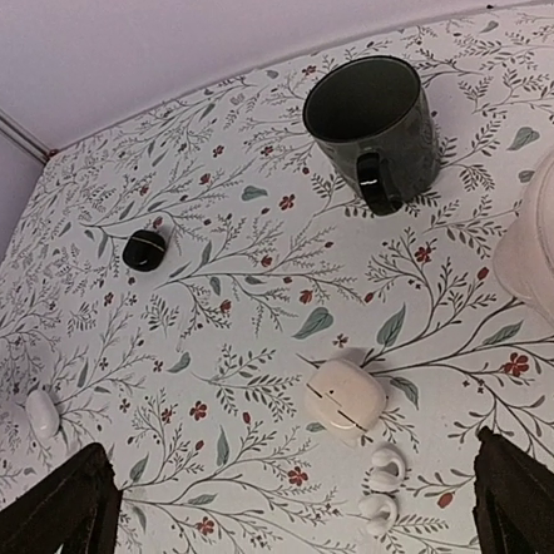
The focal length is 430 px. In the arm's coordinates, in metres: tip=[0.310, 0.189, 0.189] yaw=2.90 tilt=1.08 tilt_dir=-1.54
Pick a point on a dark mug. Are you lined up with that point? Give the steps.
Dark mug: at (366, 114)
Spot straight below the gripper: (428, 476)
Gap right in the image ≈ 0.006 m, after correcting for the viewing angle (in raw pixels, the point is left of the landing spot)
Gap up in the image ≈ 0.265 m
Image right, in the arm's axes = (cos(yaw), sin(yaw)) = (cos(2.90), sin(2.90)) = (-0.971, 0.239)
Image up, in the arm's axes = (-sin(yaw), cos(yaw)) = (-0.239, -0.971)
Move = gap right × image right + gap up × image up = 0.006 × (-0.971, 0.239) + 0.265 × (-0.239, -0.971) = (-0.069, -0.256) m
New position = tip + move = (0.310, 0.189) + (-0.069, -0.256) = (0.241, -0.067) m
Length of the move = √((-0.069)² + (-0.256)²) = 0.265 m
Lined up (within 0.02 m)? 0.265 ≥ 0.02, so no
